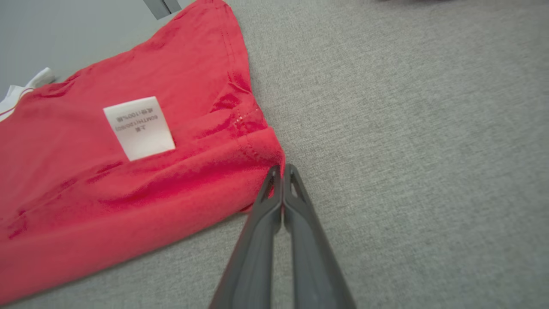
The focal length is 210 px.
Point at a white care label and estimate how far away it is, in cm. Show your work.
Position in the image: (136, 118)
Opposite edges: (129, 101), (149, 155)
Size in the image = √((149 - 129)² + (155 - 101)²) = 58 px
True size ≈ 3.4 cm
Depth = focal length · true size / size in the image = 210 · 3.4 / 58 = 12.3 cm
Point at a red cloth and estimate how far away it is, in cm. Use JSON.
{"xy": [96, 207], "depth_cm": 13.1}
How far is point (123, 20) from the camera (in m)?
0.551
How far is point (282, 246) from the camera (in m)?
0.107
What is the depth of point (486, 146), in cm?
10.6
